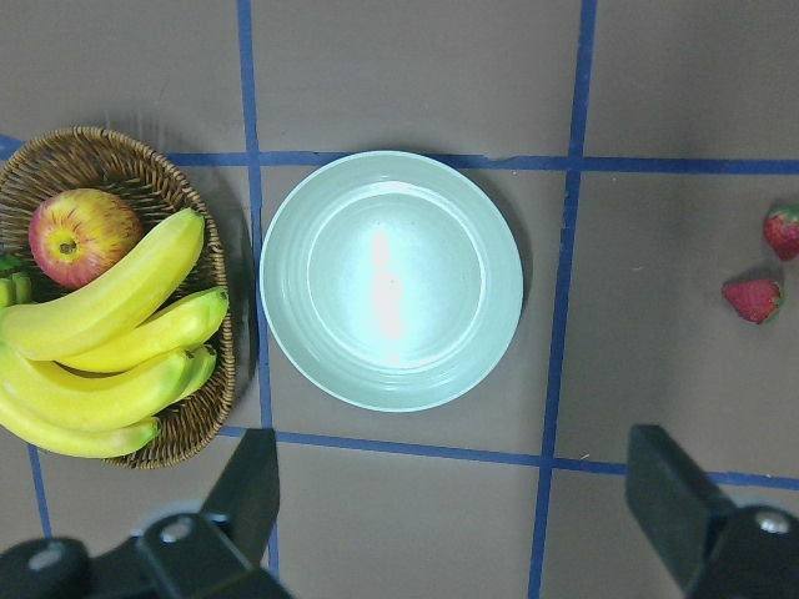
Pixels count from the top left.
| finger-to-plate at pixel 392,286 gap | 29.5 centimeters |
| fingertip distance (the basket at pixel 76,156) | 41.5 centimeters |
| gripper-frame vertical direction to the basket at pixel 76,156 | up |
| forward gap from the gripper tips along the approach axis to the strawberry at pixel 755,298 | 23.9 centimeters |
